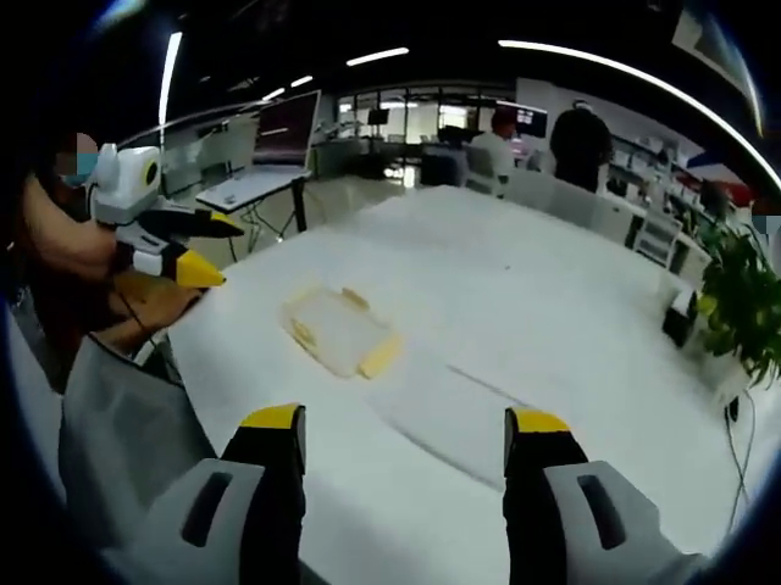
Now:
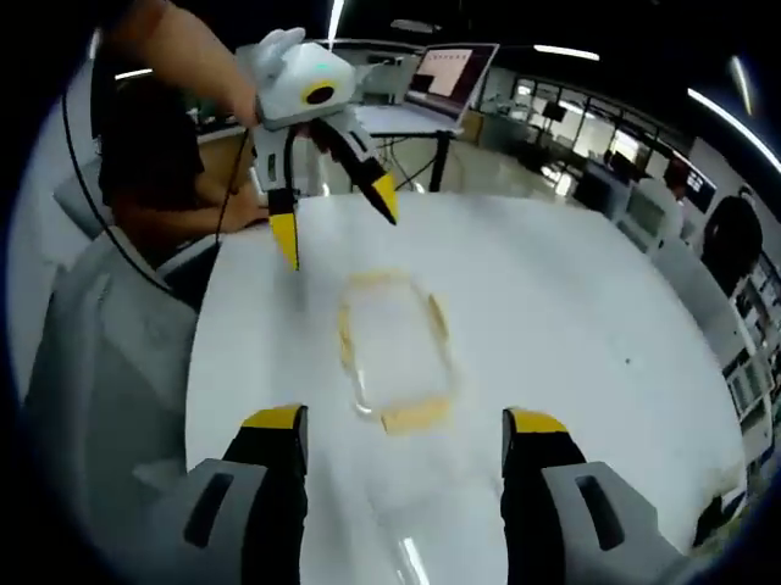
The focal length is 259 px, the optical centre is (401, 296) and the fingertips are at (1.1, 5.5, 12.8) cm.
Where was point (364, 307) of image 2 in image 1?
[308, 313]
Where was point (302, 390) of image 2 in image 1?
[291, 393]
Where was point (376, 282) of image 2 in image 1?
[306, 299]
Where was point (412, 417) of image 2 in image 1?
[377, 360]
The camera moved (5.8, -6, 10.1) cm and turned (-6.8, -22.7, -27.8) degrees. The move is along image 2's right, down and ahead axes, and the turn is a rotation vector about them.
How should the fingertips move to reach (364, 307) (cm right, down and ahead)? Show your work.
In image 1: (308, 313)
Lens distortion: too large to triangulate
Estimated depth: about 29.9 cm
Right of the camera = (x - centre x) * depth / focal length = (364 - 401) * 29.9 / 259 = -4.3 cm
Down from the camera = (y - centre y) * depth / focal length = (307 - 296) * 29.9 / 259 = 1.3 cm
Offset = (right, down, depth) - fingertips = (-4.3, 1.3, 29.9) - (1.1, 5.5, 12.8) = (-5.4, -4.2, 17.1) cm
Between the fingers? no
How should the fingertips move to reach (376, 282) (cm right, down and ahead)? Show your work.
In image 1: (306, 299)
Lens distortion: too large to triangulate
Estimated depth: about 33.1 cm
Right of the camera: about -3.3 cm
Down from the camera: about -1.9 cm
Offset = (right, down, depth) - fingertips = (-3.3, -1.9, 33.1) - (1.1, 5.5, 12.8) = (-4.4, -7.4, 20.3) cm
Between the fingers? no
